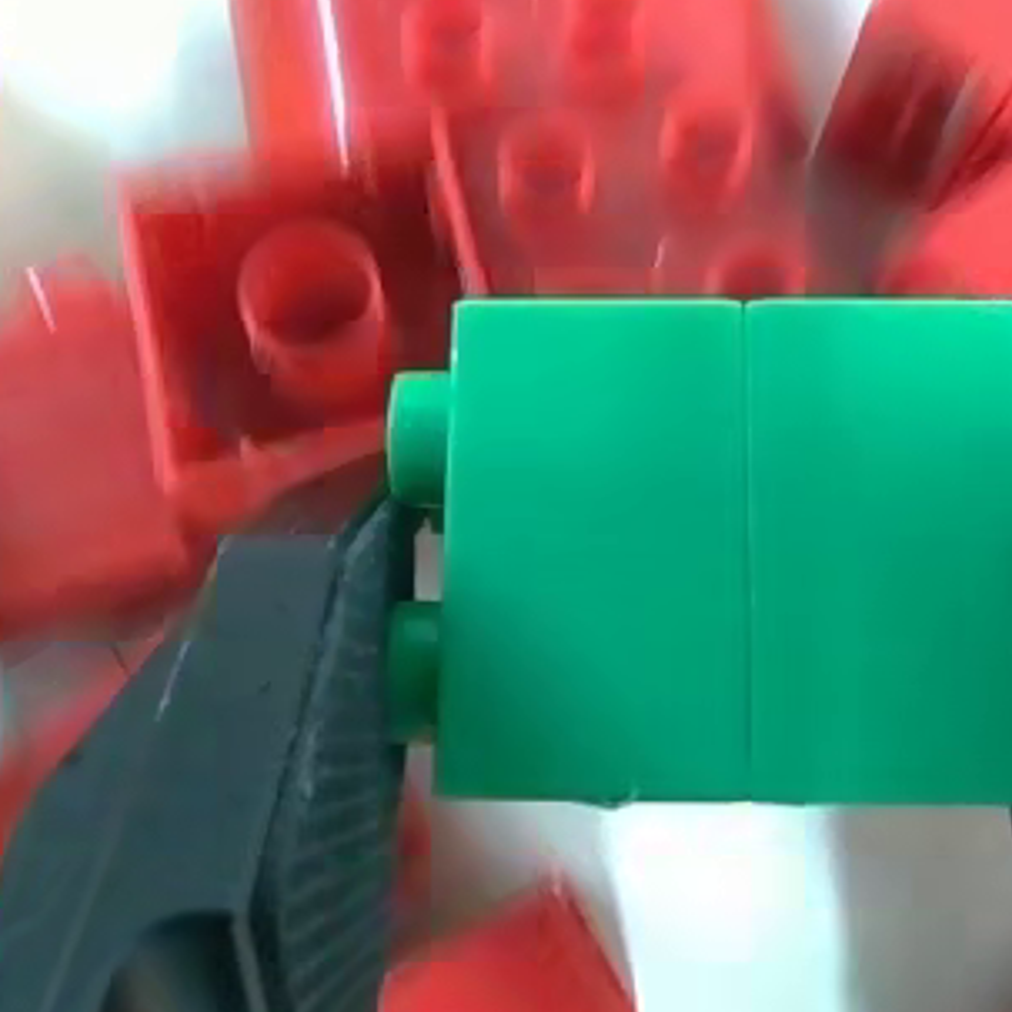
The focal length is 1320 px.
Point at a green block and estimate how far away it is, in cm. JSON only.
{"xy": [729, 539], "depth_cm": 8.7}
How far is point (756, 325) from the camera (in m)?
0.091
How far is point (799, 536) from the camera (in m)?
0.087
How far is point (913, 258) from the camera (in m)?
0.116
